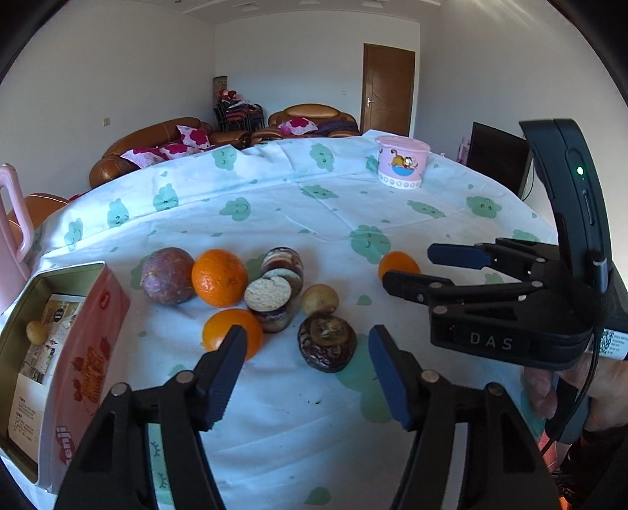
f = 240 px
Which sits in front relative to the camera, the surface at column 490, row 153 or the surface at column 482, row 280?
The surface at column 482, row 280

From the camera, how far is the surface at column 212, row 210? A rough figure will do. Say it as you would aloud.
Thirty-two centimetres

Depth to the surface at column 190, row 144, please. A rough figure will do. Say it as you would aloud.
Two hundred thirty-three centimetres

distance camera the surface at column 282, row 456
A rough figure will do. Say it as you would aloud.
Ten centimetres

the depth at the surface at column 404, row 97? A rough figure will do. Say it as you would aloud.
Three hundred thirteen centimetres

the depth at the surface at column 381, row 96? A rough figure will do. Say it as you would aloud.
Three hundred nineteen centimetres

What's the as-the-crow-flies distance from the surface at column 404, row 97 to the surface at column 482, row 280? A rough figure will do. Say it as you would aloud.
Four hundred forty-two centimetres

